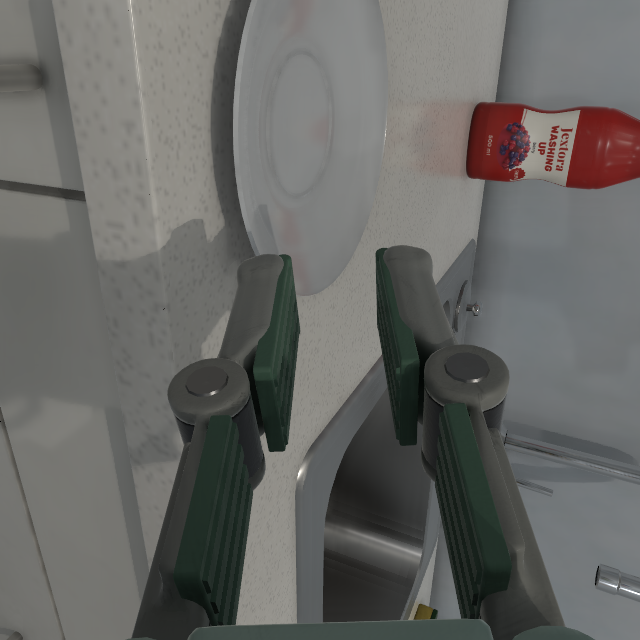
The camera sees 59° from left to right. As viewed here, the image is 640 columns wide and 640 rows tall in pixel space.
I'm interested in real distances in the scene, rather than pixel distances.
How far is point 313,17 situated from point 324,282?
11.2 centimetres

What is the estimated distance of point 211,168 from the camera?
0.654 ft

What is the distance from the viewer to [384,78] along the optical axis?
287 millimetres

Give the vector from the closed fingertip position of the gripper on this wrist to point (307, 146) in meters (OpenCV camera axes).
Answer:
(-0.010, -0.078, 0.115)

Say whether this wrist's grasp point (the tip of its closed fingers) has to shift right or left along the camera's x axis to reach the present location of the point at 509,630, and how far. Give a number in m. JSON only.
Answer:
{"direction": "right", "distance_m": 0.020}

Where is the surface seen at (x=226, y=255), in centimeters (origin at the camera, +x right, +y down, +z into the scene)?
(-3.6, -2.5, 21.9)

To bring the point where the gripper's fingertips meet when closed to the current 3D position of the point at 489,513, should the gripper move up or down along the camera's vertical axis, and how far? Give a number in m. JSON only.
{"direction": "down", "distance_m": 0.026}

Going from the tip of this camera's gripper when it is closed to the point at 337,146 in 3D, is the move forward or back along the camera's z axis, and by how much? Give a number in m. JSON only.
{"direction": "forward", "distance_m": 0.142}

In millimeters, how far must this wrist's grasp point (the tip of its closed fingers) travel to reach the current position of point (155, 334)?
88

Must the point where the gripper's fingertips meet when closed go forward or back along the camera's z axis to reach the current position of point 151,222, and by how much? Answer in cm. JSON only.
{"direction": "forward", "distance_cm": 4.3}

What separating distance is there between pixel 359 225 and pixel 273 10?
0.400 feet

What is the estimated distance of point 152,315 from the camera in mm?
196

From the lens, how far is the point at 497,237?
752 mm

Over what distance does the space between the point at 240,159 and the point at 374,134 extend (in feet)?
0.427

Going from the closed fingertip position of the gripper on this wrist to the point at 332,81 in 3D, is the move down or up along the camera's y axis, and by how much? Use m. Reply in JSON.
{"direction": "up", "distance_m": 0.112}

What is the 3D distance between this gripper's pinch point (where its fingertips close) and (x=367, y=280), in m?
0.245

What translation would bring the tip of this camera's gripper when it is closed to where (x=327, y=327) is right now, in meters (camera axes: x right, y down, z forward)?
(0.000, 0.003, 0.192)

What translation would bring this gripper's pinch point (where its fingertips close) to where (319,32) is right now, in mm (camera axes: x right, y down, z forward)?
(-4, -122, 102)

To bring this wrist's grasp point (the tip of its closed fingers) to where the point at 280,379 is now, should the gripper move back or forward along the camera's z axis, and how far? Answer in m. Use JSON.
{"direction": "back", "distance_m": 0.021}

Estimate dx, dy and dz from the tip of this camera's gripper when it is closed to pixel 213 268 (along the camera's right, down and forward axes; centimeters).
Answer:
(-4.4, -2.0, 7.6)
